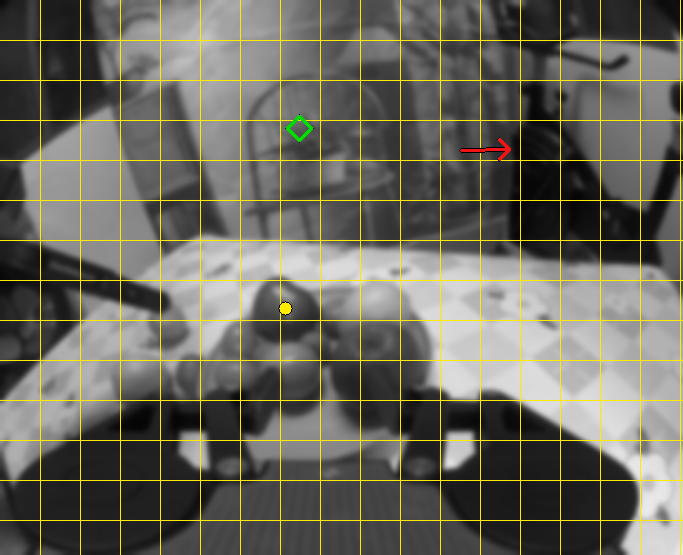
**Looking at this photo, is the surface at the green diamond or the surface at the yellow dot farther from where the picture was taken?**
the surface at the green diamond

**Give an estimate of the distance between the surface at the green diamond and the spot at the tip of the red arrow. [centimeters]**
approx. 75.9 cm

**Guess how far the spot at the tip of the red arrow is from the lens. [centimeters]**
approx. 93.3 cm

